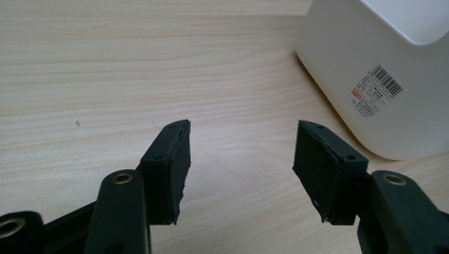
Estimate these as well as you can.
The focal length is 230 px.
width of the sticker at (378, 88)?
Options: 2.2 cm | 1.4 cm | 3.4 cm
3.4 cm
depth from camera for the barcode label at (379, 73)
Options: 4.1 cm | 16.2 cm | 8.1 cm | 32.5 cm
16.2 cm
